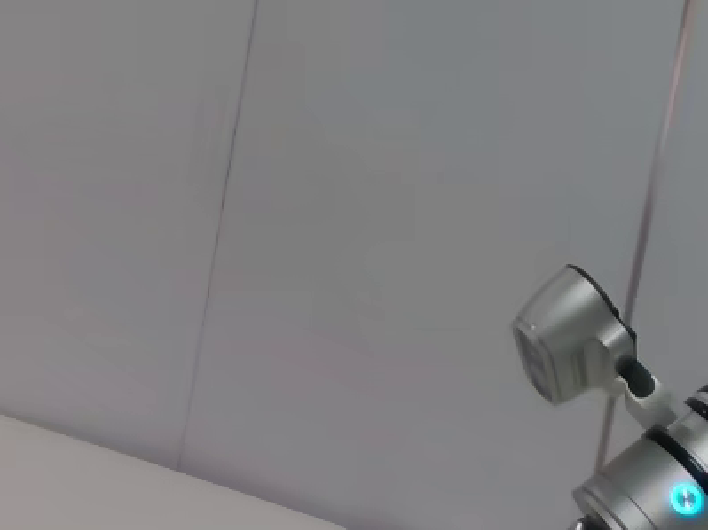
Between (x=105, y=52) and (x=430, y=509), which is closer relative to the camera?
(x=430, y=509)

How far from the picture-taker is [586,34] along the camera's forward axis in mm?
821

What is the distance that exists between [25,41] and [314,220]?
0.365 metres

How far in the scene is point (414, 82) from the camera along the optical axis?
0.884 m

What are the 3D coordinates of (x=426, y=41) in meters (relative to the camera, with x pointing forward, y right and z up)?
(0.881, 0.059, 0.182)

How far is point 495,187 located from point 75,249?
16.66 inches

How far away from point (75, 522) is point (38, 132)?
1.405 feet

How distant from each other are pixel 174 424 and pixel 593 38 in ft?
1.618

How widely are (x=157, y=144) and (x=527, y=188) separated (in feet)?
1.177

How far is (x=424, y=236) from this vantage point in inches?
34.43

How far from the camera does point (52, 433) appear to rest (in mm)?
1023

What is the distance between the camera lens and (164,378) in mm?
986

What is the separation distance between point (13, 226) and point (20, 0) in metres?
0.220

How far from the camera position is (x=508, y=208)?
33.18 inches

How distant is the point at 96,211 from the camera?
1.026 metres

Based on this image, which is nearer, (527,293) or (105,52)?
(527,293)

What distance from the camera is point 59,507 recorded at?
81.1 cm

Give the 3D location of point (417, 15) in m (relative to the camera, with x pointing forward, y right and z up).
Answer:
(0.886, 0.052, 0.205)

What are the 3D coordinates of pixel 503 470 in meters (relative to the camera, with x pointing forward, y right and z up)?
(0.837, 0.116, -0.160)

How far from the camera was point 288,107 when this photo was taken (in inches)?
36.92
